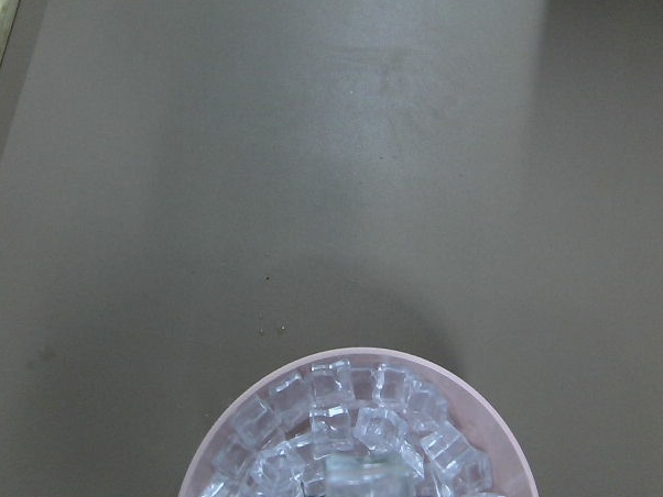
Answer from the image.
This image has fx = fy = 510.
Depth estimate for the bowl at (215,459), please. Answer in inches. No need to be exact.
Roughly 11 in from the viewpoint.

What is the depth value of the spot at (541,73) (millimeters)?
It's roughly 429 mm from the lens.

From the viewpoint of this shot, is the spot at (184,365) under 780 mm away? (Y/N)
Y.

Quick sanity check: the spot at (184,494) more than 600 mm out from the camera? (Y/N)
N.

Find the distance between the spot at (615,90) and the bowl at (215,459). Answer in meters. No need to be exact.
Roughly 0.42 m in a straight line.

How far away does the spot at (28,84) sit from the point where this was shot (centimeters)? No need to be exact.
38 cm or so.

